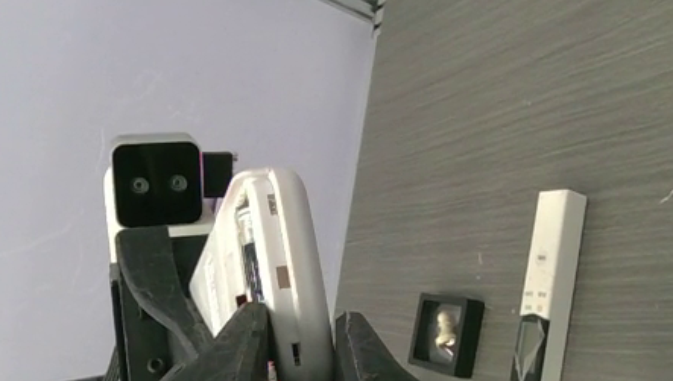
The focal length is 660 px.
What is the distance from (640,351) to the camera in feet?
1.433

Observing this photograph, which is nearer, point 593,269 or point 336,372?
point 336,372

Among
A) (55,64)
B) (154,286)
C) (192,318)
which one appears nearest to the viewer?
(192,318)

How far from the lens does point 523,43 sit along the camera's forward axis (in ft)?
2.073

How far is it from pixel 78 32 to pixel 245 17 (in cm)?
21.7

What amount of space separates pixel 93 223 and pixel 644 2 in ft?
1.943

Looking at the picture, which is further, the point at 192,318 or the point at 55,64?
the point at 55,64

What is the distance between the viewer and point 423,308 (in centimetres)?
62.0

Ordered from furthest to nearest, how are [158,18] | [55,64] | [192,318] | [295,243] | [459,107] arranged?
[158,18]
[55,64]
[459,107]
[192,318]
[295,243]

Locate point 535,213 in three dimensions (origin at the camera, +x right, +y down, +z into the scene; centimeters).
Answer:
(16.6, 2.0, 55.6)

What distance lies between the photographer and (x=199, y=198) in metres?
0.320

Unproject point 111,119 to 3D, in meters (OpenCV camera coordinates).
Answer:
(-0.266, -0.083, 0.777)

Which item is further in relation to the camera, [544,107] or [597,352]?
[544,107]

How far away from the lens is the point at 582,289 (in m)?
0.493

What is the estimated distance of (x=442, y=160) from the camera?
0.690 meters

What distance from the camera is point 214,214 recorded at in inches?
12.78

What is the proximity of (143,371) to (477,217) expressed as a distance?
16.69 inches

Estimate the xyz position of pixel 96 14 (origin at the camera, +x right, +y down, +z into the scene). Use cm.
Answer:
(-28.4, -20.6, 78.5)

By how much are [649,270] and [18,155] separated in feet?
2.076

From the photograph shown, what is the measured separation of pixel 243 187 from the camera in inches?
5.99

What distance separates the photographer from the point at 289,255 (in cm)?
14.1

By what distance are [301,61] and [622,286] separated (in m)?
0.574

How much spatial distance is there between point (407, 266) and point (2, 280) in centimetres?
43.8
